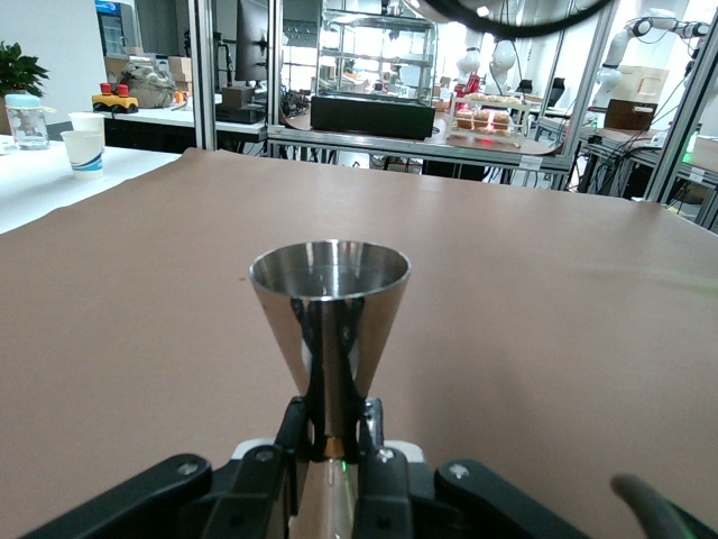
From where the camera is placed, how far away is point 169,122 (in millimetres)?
1642

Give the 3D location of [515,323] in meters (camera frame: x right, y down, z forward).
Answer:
(0.169, 0.055, 0.479)

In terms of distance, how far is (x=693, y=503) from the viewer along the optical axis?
0.288 metres

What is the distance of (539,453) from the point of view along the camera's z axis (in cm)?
31.5

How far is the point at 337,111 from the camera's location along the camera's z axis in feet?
5.449

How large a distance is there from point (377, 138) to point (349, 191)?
0.808 meters

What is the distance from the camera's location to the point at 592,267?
65.0 centimetres

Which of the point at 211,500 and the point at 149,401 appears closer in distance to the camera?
the point at 211,500

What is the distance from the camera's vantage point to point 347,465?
14.7cm

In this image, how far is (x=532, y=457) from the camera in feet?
1.017

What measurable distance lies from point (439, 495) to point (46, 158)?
1156 millimetres

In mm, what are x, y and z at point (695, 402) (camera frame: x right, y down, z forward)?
(295, 114, 383)

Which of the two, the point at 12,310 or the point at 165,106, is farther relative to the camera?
the point at 165,106

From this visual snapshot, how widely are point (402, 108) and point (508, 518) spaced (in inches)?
67.28

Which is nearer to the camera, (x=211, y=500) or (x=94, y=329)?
(x=211, y=500)

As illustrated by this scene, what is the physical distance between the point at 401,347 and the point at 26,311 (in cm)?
36.3

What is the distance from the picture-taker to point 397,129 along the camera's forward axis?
5.550 ft
